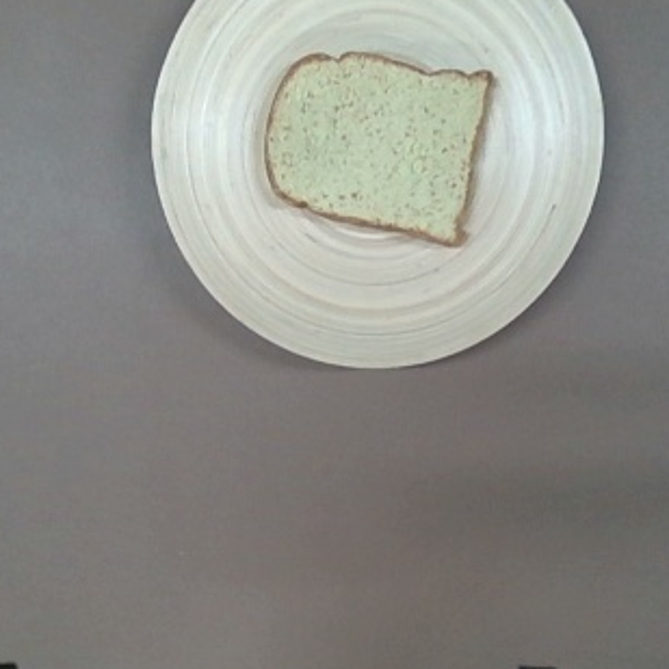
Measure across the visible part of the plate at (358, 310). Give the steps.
Real size ≈ 30.4 cm
Opposite edges: (150, 136), (602, 136)
Size in the image = 602 - 150 = 452 px
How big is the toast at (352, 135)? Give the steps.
Real size ≈ 14.2 cm
Opposite edges: (270, 119), (476, 160)
Size in the image = √((476 - 270)² + (160 - 119)²) = 210 px
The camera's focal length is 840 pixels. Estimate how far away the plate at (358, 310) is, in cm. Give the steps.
Distance from the camera = focal length · real size / size in the image = 840 · 30.4 / 452 = 56.5 cm
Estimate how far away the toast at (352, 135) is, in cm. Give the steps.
Distance from the camera = focal length · real size / size in the image = 840 · 14.2 / 210 = 56.8 cm
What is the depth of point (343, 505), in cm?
64.4
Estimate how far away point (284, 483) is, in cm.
64.2
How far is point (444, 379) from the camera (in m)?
0.628
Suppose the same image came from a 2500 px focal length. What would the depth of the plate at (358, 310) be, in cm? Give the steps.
Distance from the camera = focal length · real size / size in the image = 2500 · 30.4 / 452 = 168.1 cm
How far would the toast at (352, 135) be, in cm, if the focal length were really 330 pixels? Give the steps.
Distance from the camera = focal length · real size / size in the image = 330 · 14.2 / 210 = 22.3 cm
